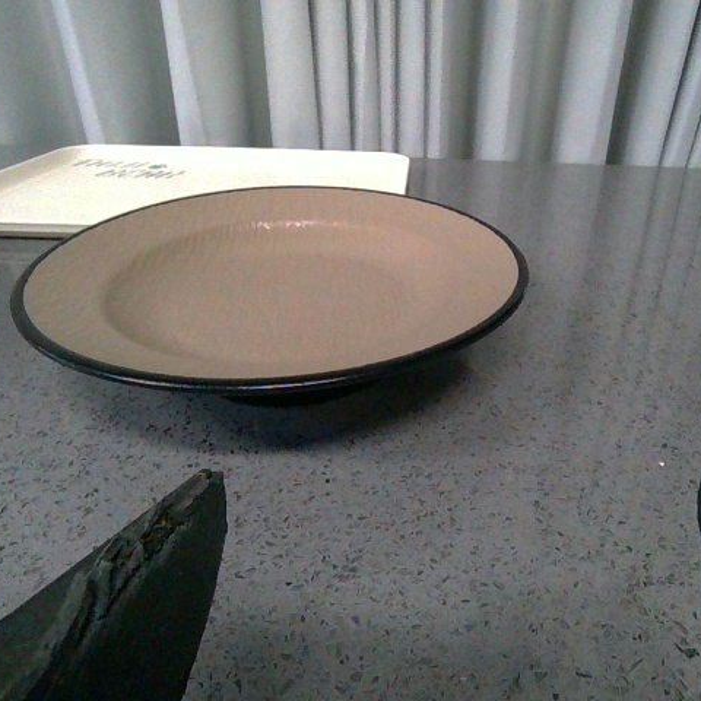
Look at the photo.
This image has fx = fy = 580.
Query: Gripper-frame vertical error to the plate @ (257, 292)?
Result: Down: 5.2 cm.
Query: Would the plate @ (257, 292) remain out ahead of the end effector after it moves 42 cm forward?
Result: No.
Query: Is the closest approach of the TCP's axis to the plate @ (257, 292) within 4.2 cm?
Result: No.
